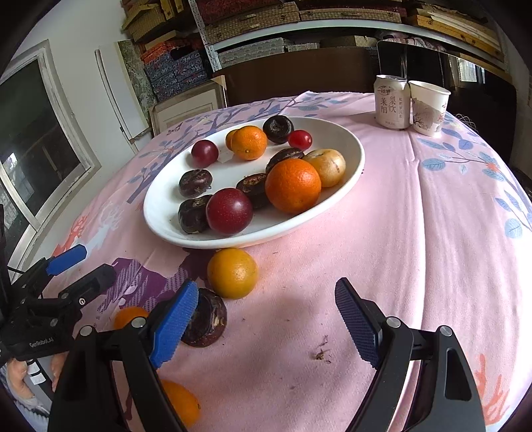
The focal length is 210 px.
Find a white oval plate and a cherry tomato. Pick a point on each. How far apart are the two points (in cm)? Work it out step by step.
White oval plate: at (163, 200), depth ~ 22.8 cm
Cherry tomato: at (300, 138), depth ~ 23.9 cm
Difference in the image plane ~ 18.6 cm
Depth difference = 23.9 - 22.8 = 1.1 cm
Total distance = sqrt(difference in the image plane**2 + depth difference**2) = sqrt(18.6**2 + 1.1**2) = 18.6 cm
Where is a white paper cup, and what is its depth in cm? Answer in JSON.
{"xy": [424, 122], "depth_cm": 22.1}
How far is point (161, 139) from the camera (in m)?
0.532
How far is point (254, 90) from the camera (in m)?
0.982
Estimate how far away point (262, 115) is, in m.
0.412
